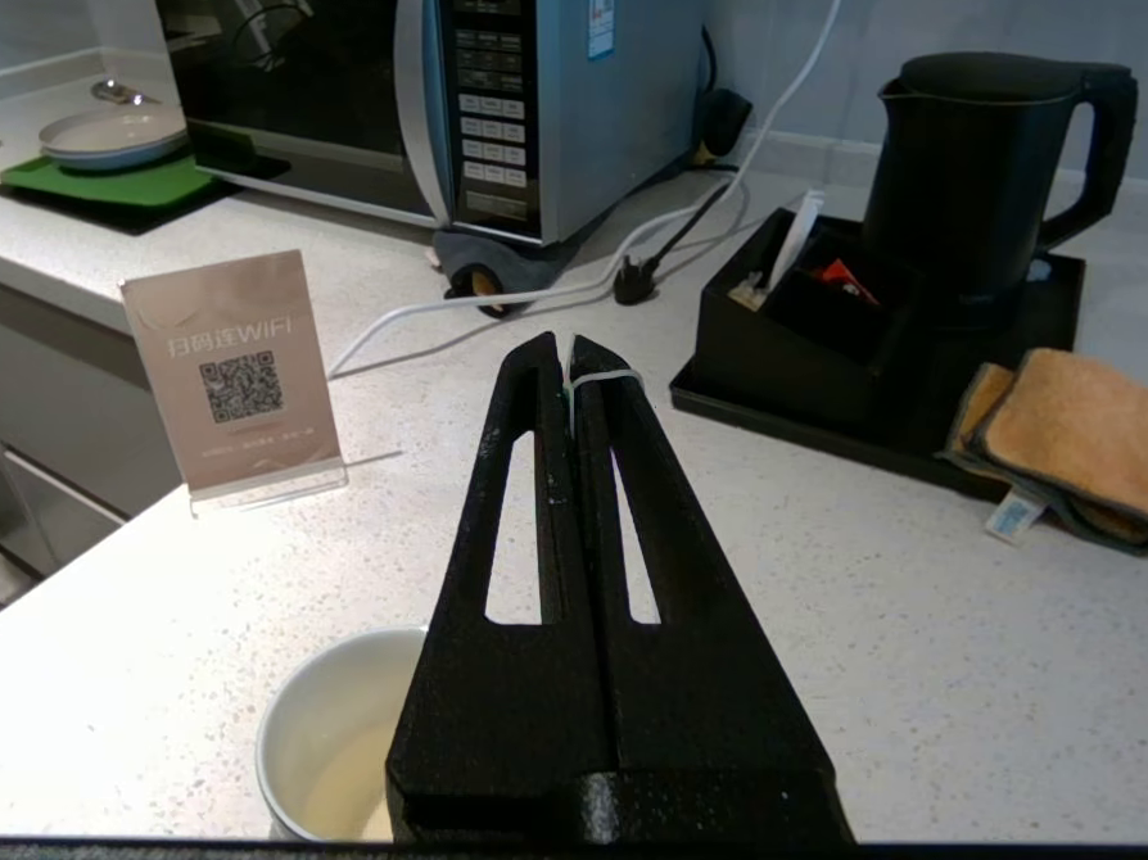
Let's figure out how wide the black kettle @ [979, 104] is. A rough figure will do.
190 mm
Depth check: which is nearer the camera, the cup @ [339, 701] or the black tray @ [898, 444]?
The cup
